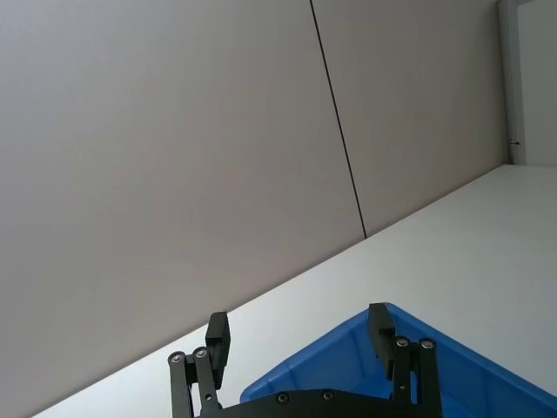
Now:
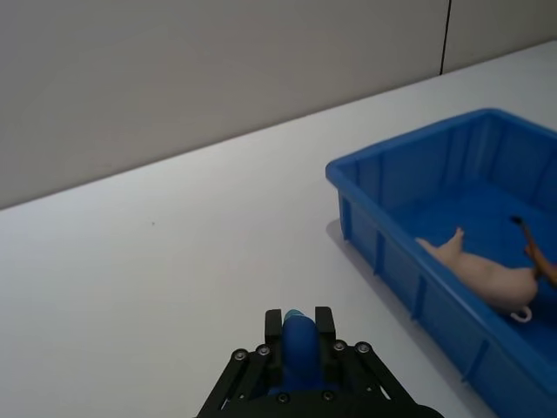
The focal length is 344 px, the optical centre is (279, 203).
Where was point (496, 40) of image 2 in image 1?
[405, 201]
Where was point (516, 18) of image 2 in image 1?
[414, 183]
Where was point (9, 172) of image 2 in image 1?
out of view
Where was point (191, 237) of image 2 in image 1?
out of view
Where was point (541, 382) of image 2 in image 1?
out of view
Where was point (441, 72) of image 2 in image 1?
[366, 236]
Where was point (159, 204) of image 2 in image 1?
out of view
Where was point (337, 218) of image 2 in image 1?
out of view
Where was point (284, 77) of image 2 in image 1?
[224, 275]
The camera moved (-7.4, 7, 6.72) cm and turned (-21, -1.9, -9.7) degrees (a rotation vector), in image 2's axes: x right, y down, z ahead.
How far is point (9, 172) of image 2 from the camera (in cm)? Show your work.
In image 1: out of view, so can't triangulate
Depth: about 38.4 cm
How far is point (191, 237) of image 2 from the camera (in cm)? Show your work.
In image 1: out of view, so can't triangulate
Depth: about 32.1 cm
